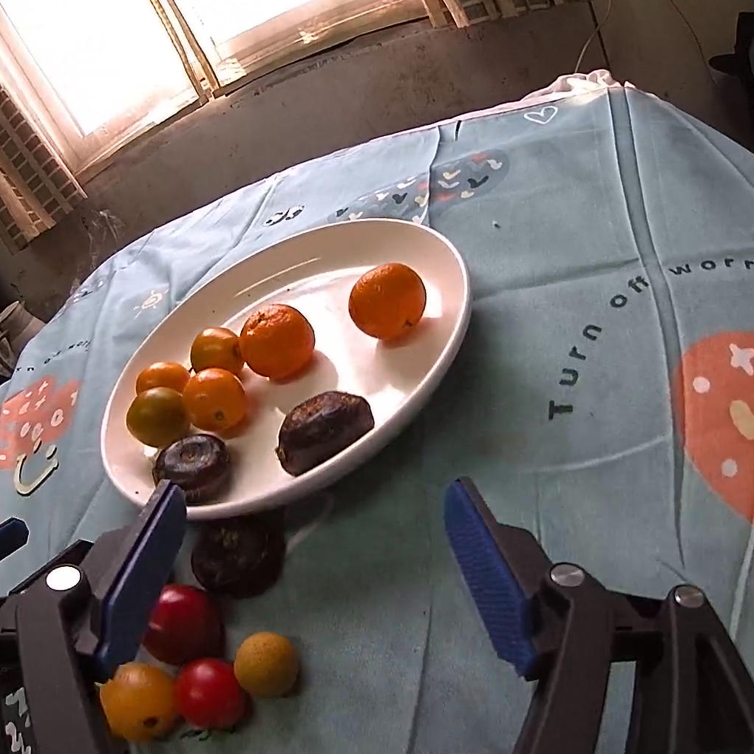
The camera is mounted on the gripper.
- If only the right half of the picture were kept, would the dark red round fruit near (211, 699) be cropped out?
- Yes.
- Suppose a robot labels objects in order along a horizontal pass, and the dark red round fruit near (211, 699) gets an earlier label than the big orange-yellow fruit near (388, 299). Did it start at the right or left?
- Left.
- In a horizontally mirrored copy of this shot, the red tomato near (186, 619) sits on which side of the big orange-yellow fruit near (388, 299), right or left?
- Right.
- Suppose a person claims the dark red round fruit near (211, 699) is closer to the lens than the big orange-yellow fruit near (388, 299). Is that person right or wrong?
- Right.
